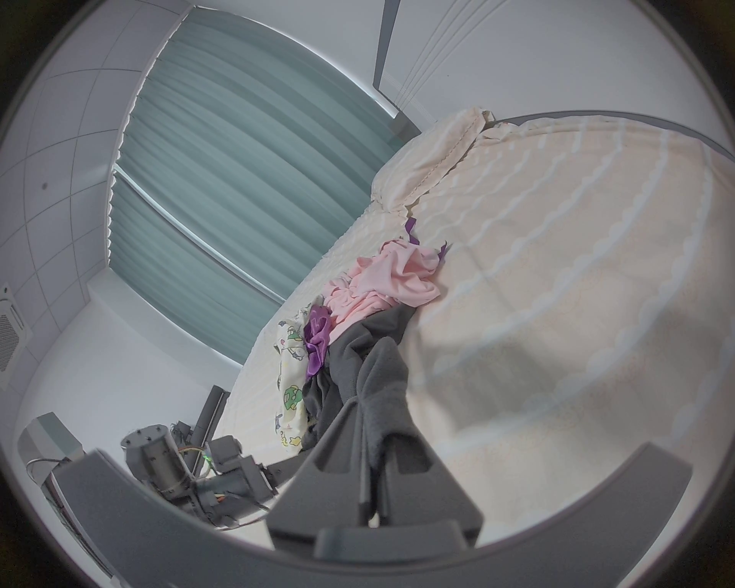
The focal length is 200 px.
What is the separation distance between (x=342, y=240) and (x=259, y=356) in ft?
2.696

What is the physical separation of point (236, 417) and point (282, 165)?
5.238 ft

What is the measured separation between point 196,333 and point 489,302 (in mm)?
3236

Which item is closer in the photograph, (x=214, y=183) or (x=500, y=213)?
(x=500, y=213)

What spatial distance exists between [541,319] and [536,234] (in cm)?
10.9

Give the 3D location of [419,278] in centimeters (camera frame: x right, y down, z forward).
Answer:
(7.5, -2.3, 27.5)

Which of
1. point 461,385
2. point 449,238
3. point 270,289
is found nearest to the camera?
point 461,385

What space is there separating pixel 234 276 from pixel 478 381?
83.91 inches

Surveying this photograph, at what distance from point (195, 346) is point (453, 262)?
3.223 meters

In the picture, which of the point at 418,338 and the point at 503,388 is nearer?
the point at 503,388

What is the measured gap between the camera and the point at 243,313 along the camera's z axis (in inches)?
78.84

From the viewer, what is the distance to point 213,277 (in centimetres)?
172.7

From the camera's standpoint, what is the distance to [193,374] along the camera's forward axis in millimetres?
1981

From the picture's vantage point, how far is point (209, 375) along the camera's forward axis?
6.906 feet

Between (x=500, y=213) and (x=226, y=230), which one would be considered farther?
(x=226, y=230)

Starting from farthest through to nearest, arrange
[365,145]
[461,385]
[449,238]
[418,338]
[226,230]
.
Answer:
[226,230], [365,145], [449,238], [418,338], [461,385]

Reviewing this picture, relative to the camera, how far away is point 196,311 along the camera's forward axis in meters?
1.974

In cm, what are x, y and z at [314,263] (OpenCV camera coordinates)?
(-45.5, -27.6, 169.5)

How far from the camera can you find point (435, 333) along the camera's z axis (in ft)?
0.747

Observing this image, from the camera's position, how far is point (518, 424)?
0.107 metres

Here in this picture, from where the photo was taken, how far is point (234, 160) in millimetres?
1150

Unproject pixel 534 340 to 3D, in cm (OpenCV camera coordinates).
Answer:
(14.1, 3.8, 13.3)

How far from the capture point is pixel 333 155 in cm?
121.6
